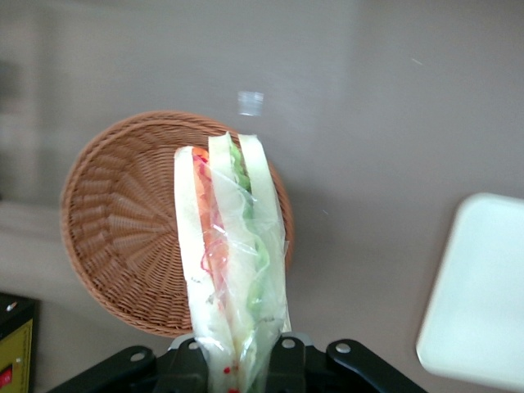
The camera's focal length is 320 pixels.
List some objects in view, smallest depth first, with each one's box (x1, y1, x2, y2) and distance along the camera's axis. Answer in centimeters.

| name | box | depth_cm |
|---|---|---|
| brown wicker basket | [61, 111, 294, 337] | 44.9 |
| white plastic tray | [417, 193, 524, 391] | 45.7 |

